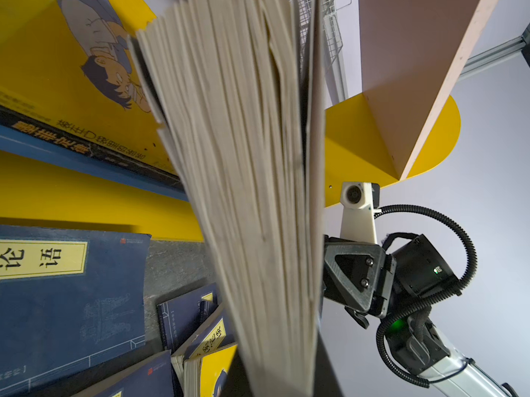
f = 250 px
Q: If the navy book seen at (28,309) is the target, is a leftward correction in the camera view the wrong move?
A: No
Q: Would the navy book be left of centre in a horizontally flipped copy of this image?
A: No
